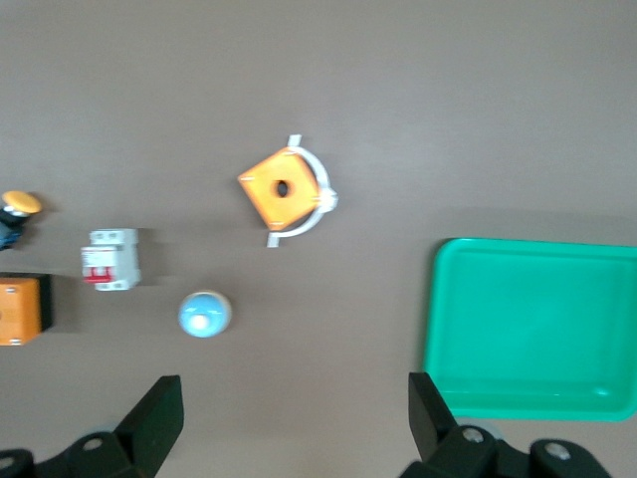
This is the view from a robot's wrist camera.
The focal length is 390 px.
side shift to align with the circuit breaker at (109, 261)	241 mm left
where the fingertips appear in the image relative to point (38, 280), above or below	below
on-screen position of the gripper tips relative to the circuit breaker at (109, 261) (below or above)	below
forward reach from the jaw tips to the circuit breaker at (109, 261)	304 mm
